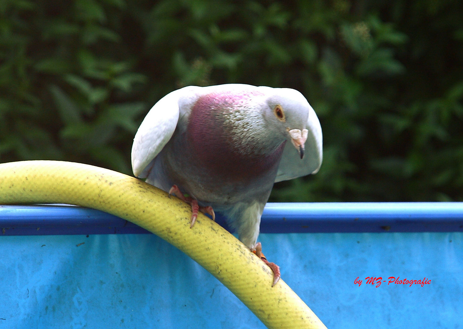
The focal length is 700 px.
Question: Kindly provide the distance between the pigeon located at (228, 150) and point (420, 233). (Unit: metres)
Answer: 0.175

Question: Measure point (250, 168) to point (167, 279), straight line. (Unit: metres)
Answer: 0.110

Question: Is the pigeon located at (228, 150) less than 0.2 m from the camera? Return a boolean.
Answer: false

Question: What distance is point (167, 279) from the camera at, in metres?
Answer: 0.559

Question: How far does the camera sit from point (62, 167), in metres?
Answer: 0.551

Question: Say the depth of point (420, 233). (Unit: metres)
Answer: 0.579

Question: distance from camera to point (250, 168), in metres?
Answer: 0.554

